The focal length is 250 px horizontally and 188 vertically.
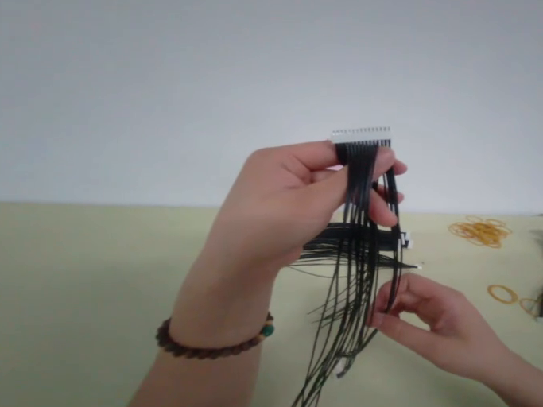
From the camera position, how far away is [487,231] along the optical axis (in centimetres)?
46.7

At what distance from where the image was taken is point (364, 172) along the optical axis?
0.395 feet

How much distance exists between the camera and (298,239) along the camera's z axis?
0.402 feet

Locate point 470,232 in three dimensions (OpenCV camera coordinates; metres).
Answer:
(0.444, 0.085, 0.468)

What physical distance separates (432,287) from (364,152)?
14.5cm

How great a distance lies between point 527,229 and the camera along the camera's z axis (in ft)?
1.472

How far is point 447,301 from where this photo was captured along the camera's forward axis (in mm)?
148

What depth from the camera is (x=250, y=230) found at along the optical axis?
0.125m

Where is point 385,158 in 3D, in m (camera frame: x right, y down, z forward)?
(0.058, -0.032, 0.123)

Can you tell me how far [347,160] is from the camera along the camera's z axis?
5.01 inches

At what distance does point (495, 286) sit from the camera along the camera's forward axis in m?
0.309

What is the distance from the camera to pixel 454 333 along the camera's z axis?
0.442 feet

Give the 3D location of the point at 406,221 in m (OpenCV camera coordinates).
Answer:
(0.305, 0.054, 0.523)
